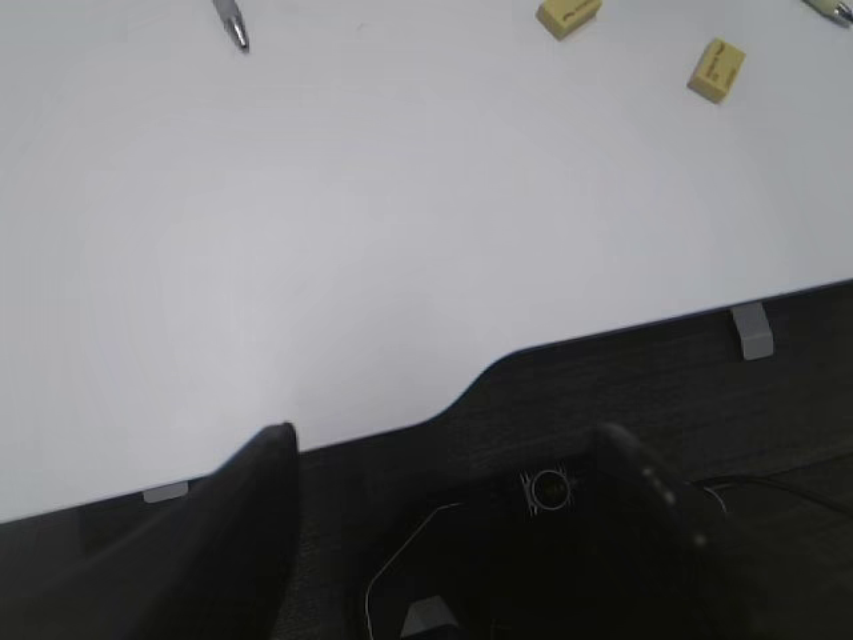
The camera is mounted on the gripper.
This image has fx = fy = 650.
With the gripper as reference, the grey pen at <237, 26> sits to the left.
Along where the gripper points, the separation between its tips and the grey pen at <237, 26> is 27.4cm.
